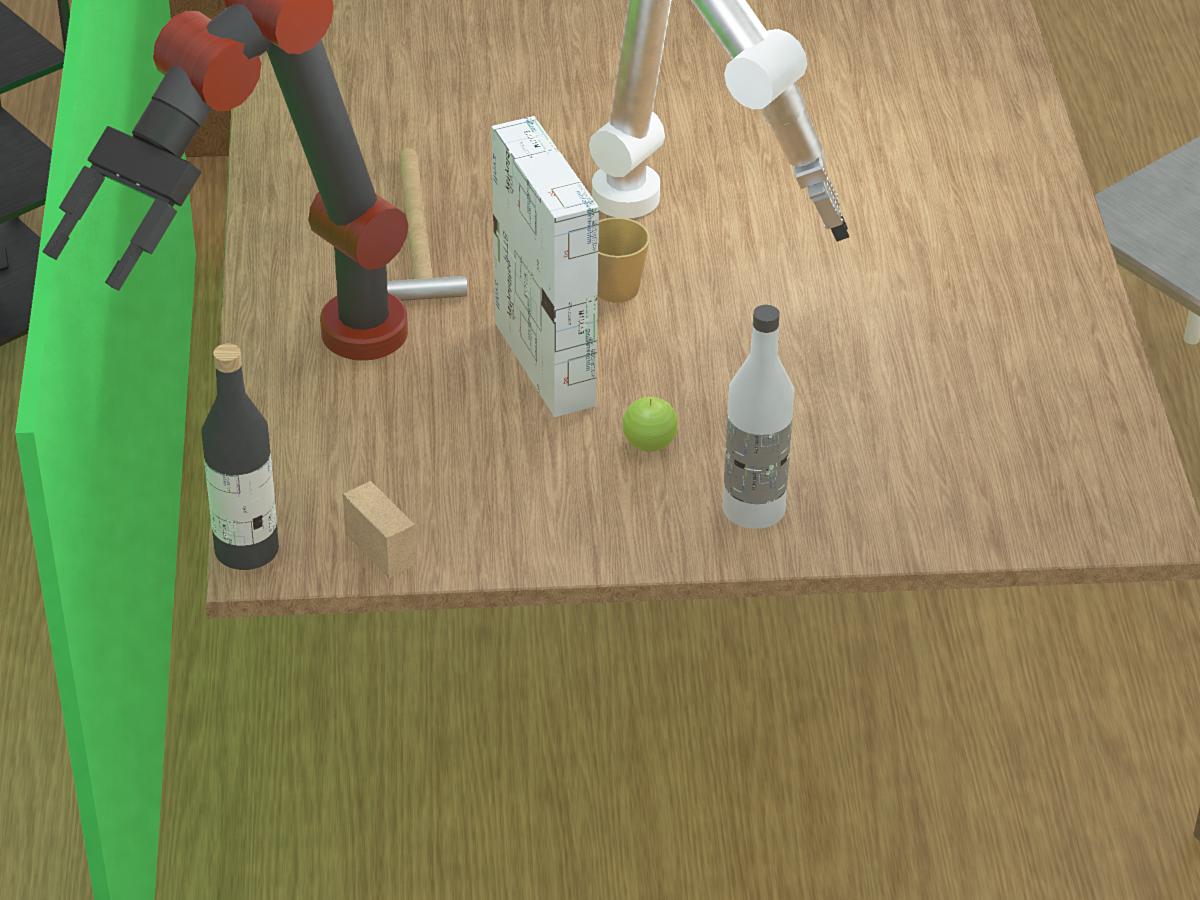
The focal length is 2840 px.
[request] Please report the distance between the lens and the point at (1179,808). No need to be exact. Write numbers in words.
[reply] Four hundred thirty centimetres
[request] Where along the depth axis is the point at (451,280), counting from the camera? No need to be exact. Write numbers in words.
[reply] Three hundred seventy centimetres
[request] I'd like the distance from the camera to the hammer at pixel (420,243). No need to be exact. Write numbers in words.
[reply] Three hundred seventy-six centimetres
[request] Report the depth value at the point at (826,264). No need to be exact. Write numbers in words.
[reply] Three hundred seventy-seven centimetres
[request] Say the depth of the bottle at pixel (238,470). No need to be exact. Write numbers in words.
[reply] Three hundred twenty-two centimetres
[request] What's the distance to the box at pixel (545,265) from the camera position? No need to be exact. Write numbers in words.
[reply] Three hundred forty-one centimetres
